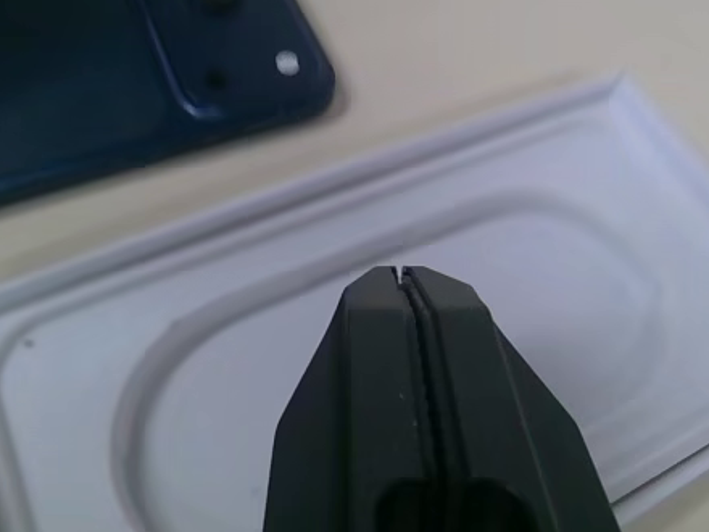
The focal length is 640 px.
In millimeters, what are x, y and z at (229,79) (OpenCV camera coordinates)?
(-33, -49, 166)

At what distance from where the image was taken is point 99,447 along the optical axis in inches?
4.83

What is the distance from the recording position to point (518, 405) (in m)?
0.065

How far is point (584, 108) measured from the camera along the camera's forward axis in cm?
17.4

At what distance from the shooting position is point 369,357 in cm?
7.0

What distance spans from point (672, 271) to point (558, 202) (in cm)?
3.1

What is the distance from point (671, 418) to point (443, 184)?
7.2cm

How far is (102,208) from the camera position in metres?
0.150

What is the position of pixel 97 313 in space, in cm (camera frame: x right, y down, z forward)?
(-5.5, 1.0, 13.6)

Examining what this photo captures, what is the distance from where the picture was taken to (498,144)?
0.164 metres

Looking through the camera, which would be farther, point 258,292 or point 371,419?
point 258,292

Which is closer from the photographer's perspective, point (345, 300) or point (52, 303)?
point (345, 300)

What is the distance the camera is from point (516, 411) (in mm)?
65

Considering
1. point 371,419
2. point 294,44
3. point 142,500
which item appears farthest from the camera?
point 294,44

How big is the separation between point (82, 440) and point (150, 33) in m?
0.108

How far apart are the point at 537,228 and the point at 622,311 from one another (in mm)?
28

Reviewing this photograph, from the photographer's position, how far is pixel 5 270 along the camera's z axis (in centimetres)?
14.1

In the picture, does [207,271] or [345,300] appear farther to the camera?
[207,271]

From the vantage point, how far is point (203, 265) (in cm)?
14.3

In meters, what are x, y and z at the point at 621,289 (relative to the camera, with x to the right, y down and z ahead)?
(0.062, 0.005, 0.150)

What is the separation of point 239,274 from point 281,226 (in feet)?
0.051

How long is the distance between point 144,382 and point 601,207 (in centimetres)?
11.6

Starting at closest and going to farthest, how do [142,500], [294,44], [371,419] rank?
[371,419] → [142,500] → [294,44]
